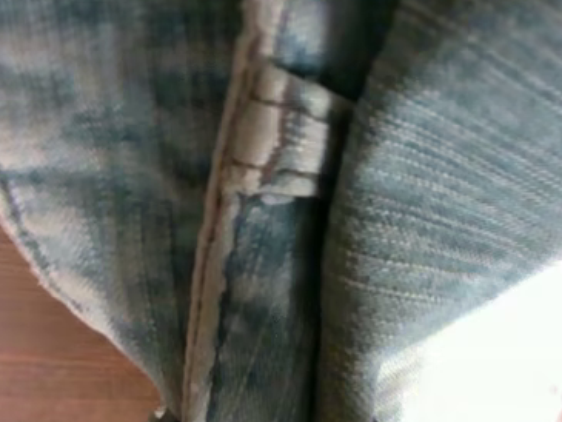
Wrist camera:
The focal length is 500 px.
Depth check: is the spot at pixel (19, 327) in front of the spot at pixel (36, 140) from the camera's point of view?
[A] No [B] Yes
A
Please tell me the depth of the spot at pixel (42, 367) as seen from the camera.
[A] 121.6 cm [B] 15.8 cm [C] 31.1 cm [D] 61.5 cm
B
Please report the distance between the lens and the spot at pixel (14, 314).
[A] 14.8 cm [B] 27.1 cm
A
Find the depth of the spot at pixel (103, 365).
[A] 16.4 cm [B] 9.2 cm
A
